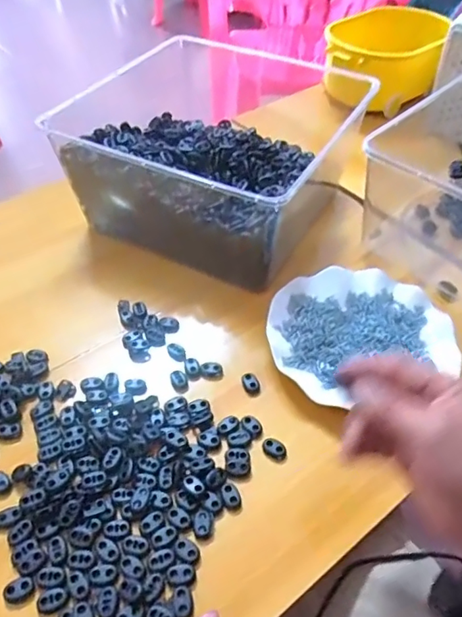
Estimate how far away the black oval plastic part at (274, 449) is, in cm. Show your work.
Edges: (262, 450), (286, 450)
Physical span ≈ 2.1 cm
Apparent span = 286 - 262 = 24 px
Focal length ≈ 520 px
Distance from the camera = focal length × physical span / apparent span = 520 × 2.1 / 24 = 45.5 cm
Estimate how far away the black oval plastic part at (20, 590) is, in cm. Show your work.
Edges: (3, 591), (34, 590)
Physical span ≈ 2.3 cm
Apparent span = √((34 - 3)² + (591 - 590)²) = 31 px
Distance from the camera = focal length × physical span / apparent span = 520 × 2.3 / 31 = 38.6 cm
